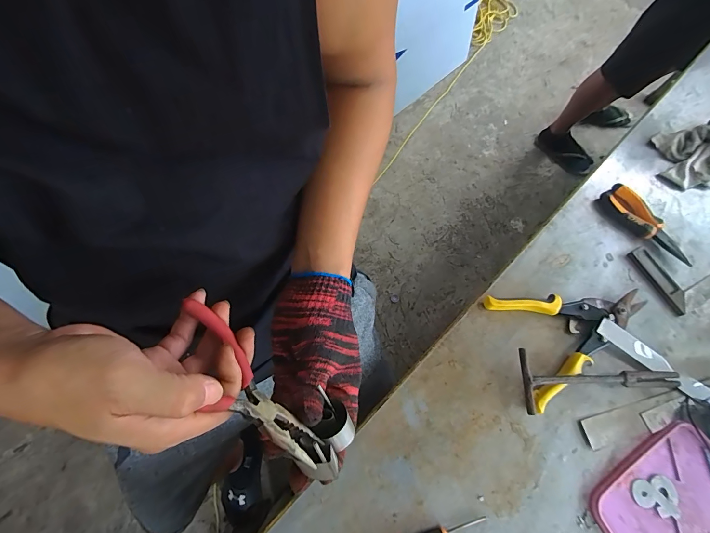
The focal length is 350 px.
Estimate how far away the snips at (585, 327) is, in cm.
48.6
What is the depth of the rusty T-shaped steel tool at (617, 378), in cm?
45.5
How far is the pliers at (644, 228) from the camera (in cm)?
55.2
